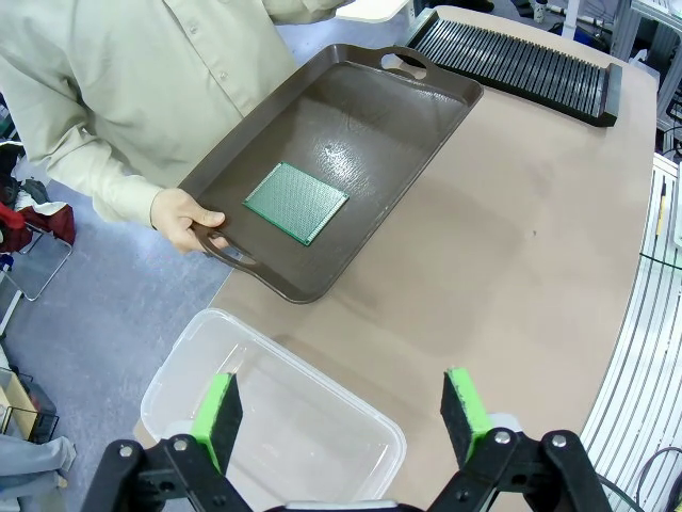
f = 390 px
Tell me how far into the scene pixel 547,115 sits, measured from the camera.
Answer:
~24.5in.
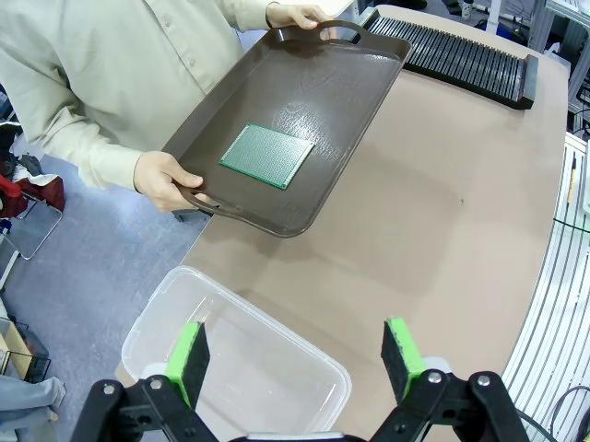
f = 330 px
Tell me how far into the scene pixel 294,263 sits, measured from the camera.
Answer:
~22.3in.
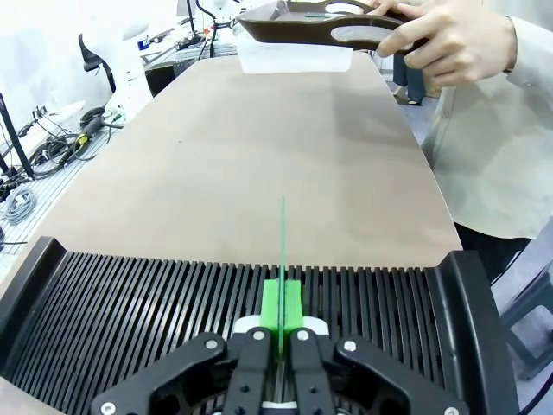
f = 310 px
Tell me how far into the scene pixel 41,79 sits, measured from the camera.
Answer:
~38.0in.
